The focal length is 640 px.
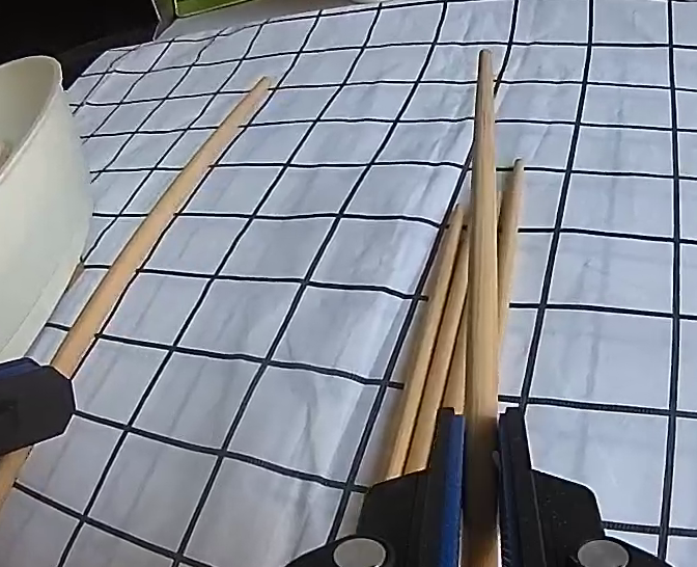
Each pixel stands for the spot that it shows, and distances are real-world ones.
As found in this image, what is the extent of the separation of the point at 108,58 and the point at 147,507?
42.3 centimetres

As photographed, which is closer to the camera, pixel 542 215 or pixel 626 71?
pixel 542 215

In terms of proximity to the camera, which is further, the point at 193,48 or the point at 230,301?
the point at 193,48

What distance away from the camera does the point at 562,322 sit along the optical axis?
0.208 meters

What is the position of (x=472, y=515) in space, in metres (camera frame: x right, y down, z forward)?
(0.021, 0.042, 0.109)

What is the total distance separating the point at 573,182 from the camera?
0.256 meters

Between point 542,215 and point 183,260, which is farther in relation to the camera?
point 183,260

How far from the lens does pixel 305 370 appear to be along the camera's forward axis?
224mm

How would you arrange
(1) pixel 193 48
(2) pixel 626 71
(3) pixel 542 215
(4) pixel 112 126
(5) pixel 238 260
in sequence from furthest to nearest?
(1) pixel 193 48, (4) pixel 112 126, (2) pixel 626 71, (5) pixel 238 260, (3) pixel 542 215

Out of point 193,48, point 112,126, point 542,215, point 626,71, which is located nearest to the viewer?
point 542,215

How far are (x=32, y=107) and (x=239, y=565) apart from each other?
32.6cm

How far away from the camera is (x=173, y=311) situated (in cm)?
26.8

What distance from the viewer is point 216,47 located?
452mm

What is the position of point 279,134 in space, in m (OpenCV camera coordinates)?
(-0.040, -0.081, 0.346)

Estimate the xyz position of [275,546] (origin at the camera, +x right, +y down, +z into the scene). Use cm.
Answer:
(-2.4, 7.8, 18.1)

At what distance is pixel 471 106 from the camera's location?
31.6 centimetres

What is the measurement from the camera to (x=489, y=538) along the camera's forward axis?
0.107m

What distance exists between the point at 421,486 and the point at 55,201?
0.811 ft

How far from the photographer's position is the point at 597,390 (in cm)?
18.6

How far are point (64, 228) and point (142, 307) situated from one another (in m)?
0.059

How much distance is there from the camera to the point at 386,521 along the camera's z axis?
8.8 centimetres

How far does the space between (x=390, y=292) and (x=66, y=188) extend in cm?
17.0

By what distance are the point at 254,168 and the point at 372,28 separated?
0.140 m
